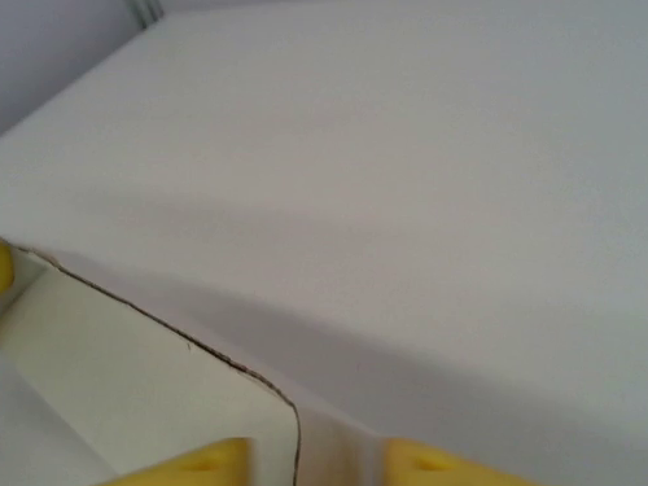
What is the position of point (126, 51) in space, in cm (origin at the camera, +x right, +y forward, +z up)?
(-27.5, 70.8, 26.6)

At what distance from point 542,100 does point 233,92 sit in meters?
0.287

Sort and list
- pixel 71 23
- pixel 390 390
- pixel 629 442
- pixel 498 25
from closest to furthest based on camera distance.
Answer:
pixel 629 442 → pixel 390 390 → pixel 498 25 → pixel 71 23

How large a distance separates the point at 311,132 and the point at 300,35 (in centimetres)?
21.4

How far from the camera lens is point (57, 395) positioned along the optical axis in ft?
0.440

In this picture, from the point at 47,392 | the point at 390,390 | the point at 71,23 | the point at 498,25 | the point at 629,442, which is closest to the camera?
the point at 47,392

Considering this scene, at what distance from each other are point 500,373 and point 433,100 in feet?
0.798

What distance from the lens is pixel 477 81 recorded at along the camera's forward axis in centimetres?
40.0

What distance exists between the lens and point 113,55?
0.710m

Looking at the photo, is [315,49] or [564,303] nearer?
[564,303]

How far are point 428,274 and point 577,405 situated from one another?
0.320 feet

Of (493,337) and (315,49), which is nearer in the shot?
(493,337)

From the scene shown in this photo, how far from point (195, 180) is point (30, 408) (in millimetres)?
205

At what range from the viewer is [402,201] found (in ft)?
1.053

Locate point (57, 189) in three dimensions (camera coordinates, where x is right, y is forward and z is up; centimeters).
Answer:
(-24.4, 46.0, 4.9)

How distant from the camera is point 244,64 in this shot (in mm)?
554

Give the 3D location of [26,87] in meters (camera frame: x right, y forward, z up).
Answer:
(-0.398, 0.675, 0.208)

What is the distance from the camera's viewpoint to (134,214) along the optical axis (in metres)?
0.394

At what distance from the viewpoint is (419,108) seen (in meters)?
0.395

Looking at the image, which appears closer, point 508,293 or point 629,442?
point 629,442

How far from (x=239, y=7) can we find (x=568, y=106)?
51.8 centimetres

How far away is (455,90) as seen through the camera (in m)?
0.399

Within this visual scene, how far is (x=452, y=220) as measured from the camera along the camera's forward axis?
296 millimetres
